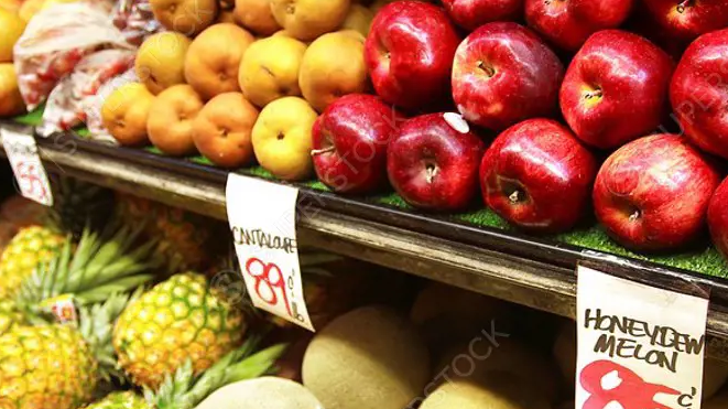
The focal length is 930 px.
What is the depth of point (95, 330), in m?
0.948
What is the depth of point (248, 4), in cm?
75.3
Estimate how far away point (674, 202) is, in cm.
47.5
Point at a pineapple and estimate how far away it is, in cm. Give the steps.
Pixel: (176, 329)
Edge pixels: (118, 356), (238, 301)
Apparent size = √((238 − 118)² + (356 − 301)²) = 132 px
Physical size ≈ 12.7 cm
Distance = focal length × physical size / apparent size = 930 × 12.7 / 132 = 89.5 cm
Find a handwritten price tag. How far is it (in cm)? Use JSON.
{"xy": [638, 364], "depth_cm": 49.5}
